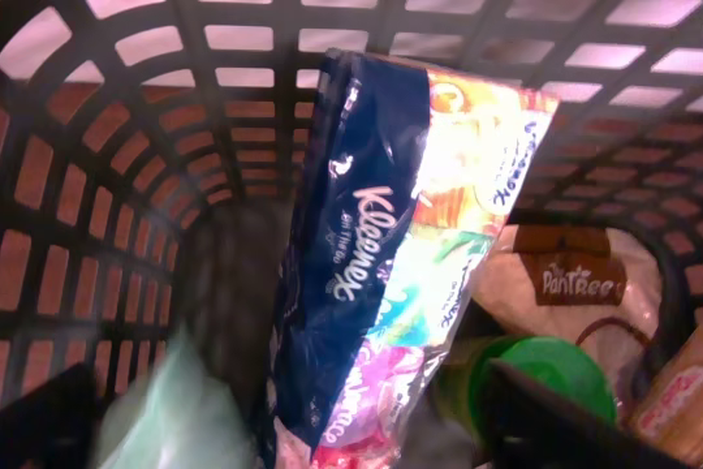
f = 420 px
fingertip-to-green-lidded jar seen at [548, 358] lateral offset (cm; positive means right) ... 12.8
the green-lidded jar seen at [548, 358] along-axis distance ahead of gripper (cm) ... 9.9
